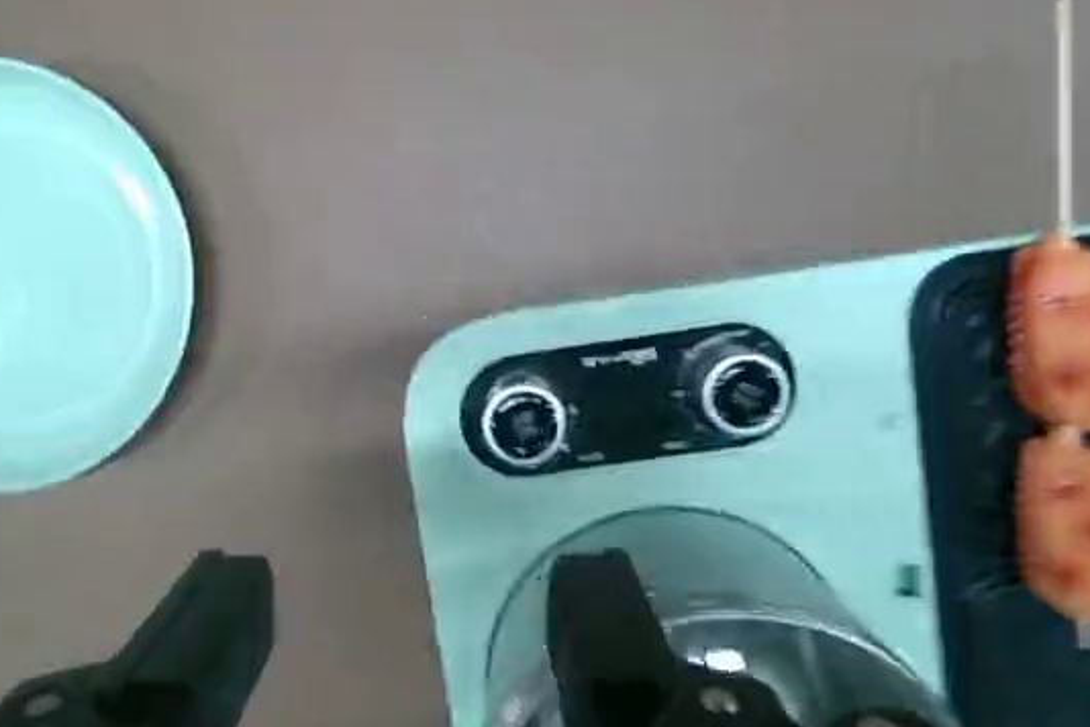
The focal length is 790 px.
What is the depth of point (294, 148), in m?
0.370
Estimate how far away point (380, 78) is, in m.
0.365
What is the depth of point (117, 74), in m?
0.370
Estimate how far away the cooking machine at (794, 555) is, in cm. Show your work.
Physical span: about 23.9 cm
Edge pixels: (433, 608), (1013, 524)
Apparent span = sqrt((1013 - 433)^2 + (608 - 524)^2) = 586 px
Distance from the camera = focal length * physical span / apparent span = 790 * 23.9 / 586 = 32.2 cm
